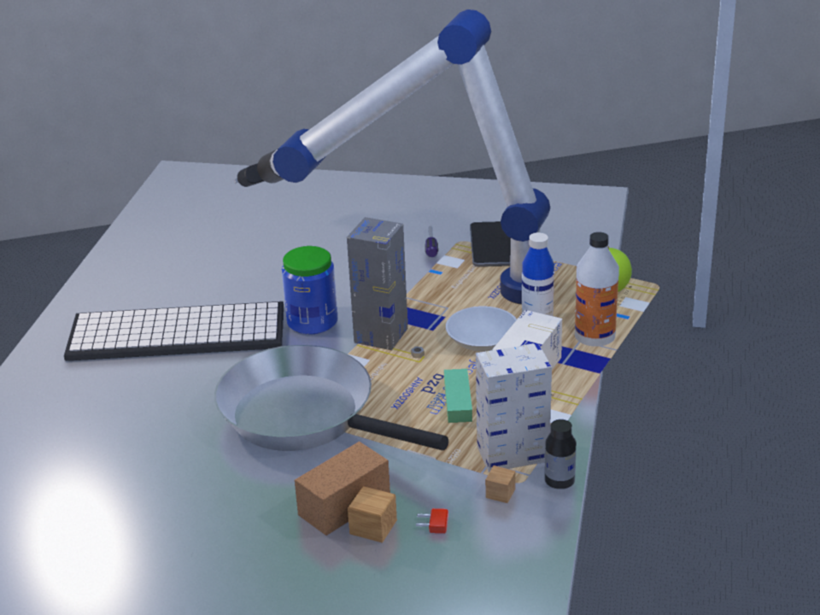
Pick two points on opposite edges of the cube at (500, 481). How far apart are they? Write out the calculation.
Real size: about 4.5 cm
Endpoints: (496, 499), (504, 468)
Size in the image = sqrt((504 - 496)^2 + (499 - 468)^2) = 32 px
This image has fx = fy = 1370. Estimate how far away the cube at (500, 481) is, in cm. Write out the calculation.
Depth = focal length * real size / size in the image = 1370 * 4.5 / 32 = 192.7 cm
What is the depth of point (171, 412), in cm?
213.4
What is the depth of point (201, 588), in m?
1.802
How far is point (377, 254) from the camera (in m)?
2.164
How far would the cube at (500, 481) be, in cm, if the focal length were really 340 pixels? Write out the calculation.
Depth = focal length * real size / size in the image = 340 * 4.5 / 32 = 47.8 cm
